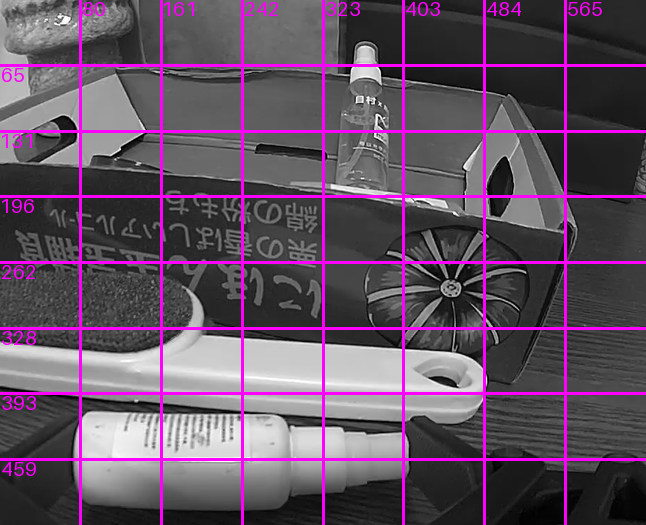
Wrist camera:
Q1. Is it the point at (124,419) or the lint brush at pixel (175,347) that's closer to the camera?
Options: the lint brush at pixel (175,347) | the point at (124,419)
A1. the point at (124,419)

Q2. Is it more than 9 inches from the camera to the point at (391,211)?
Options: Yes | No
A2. No

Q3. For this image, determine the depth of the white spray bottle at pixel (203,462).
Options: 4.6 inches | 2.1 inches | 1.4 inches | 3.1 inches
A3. 4.6 inches

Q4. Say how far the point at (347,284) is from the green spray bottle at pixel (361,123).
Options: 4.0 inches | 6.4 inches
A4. 6.4 inches

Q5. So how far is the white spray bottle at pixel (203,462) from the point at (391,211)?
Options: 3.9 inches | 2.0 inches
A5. 3.9 inches

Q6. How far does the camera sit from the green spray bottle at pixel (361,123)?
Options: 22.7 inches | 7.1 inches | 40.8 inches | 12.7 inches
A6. 12.7 inches

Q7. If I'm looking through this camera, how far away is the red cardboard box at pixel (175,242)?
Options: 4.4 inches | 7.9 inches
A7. 7.9 inches

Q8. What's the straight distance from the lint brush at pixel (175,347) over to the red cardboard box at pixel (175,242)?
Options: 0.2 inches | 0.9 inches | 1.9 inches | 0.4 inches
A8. 1.9 inches

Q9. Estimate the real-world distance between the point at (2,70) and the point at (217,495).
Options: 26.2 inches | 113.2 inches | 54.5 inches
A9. 26.2 inches

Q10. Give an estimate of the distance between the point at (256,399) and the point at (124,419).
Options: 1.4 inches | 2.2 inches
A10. 2.2 inches

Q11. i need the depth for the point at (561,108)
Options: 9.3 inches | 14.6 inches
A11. 14.6 inches

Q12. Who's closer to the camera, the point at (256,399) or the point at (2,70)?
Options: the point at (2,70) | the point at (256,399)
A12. the point at (256,399)

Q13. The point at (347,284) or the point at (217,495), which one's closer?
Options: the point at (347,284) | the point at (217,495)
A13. the point at (217,495)

